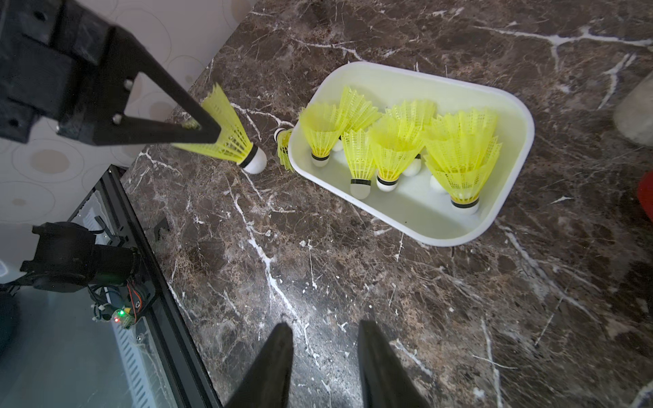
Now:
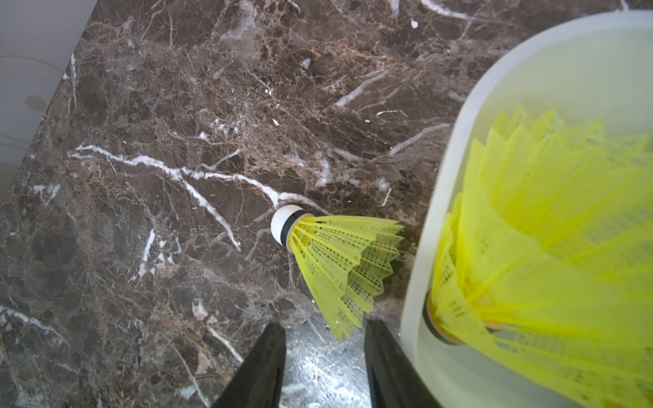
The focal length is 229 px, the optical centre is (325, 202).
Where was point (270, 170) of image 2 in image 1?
[281, 112]
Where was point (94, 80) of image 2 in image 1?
[219, 70]
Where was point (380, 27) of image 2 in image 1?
[336, 62]
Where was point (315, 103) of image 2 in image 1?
[304, 88]
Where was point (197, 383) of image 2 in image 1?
[230, 189]
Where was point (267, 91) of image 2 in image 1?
[288, 82]
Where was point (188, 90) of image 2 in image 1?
[257, 78]
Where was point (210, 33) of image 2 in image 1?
[272, 56]
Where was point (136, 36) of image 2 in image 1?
[242, 54]
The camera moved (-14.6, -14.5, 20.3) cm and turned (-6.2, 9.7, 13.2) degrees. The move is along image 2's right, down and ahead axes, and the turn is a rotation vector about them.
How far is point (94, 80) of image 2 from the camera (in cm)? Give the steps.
Same point in image 1: (219, 70)
Lens distortion: small, but non-square pixels can throw off triangulation
Depth ~ 25.1 cm
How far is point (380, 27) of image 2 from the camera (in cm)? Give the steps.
Same point in image 1: (336, 62)
Lens distortion: small, but non-square pixels can throw off triangulation
Depth ~ 17.1 cm
